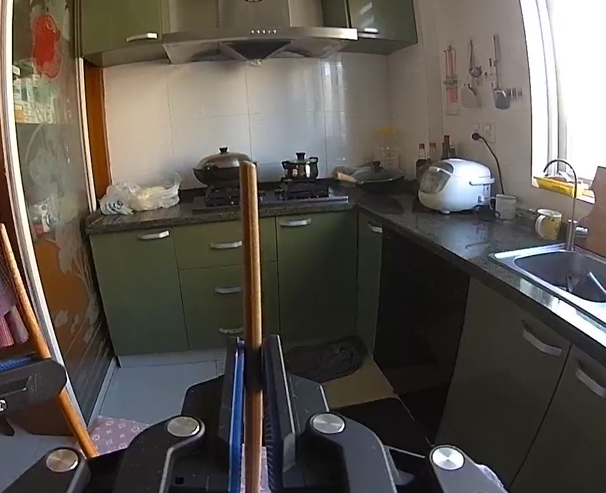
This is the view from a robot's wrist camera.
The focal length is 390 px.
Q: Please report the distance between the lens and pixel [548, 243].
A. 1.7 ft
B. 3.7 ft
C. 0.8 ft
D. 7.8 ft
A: B
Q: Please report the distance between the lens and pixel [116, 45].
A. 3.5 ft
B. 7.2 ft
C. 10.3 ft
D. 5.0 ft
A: D
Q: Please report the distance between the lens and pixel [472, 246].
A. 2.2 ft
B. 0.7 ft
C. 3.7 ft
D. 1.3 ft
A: C
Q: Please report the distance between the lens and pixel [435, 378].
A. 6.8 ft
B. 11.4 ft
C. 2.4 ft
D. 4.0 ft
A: D
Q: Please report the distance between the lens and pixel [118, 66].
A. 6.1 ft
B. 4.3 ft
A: A
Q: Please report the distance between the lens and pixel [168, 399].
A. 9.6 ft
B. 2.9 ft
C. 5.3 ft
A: C
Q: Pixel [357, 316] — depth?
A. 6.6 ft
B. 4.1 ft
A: A
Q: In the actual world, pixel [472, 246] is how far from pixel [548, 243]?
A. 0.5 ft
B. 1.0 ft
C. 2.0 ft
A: B
